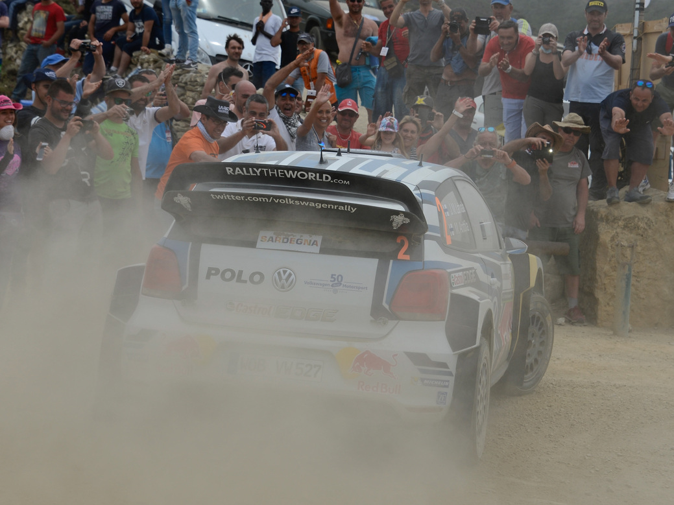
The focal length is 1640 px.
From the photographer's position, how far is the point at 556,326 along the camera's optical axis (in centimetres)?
1985

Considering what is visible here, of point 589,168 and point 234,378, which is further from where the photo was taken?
point 589,168

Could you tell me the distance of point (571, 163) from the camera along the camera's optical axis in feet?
62.1

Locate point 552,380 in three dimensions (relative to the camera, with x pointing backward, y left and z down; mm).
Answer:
(-14505, -1902, 1134)

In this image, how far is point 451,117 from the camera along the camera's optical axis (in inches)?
710

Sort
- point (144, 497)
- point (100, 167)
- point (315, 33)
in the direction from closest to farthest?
point (144, 497) → point (100, 167) → point (315, 33)

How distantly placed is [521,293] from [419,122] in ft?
19.9

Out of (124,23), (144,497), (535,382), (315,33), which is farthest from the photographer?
(315,33)

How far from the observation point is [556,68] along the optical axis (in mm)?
20281

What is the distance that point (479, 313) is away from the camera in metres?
8.67

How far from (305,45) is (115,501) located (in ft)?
42.6

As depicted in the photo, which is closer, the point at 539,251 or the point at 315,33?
the point at 539,251

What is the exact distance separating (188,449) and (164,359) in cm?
62

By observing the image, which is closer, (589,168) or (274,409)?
(274,409)

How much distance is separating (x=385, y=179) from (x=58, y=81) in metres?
7.01

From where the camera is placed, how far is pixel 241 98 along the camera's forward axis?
1734 cm

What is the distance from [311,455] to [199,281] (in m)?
1.14

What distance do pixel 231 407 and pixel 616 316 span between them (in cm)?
1092

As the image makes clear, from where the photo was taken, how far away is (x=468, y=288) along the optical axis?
8.90 meters

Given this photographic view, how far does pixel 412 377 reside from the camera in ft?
27.0

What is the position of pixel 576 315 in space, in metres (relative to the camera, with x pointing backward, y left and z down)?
(-20.07, -2.92, 0.77)

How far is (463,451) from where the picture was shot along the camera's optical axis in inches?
344

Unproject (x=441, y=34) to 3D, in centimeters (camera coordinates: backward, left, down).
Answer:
(-2210, -141, -293)
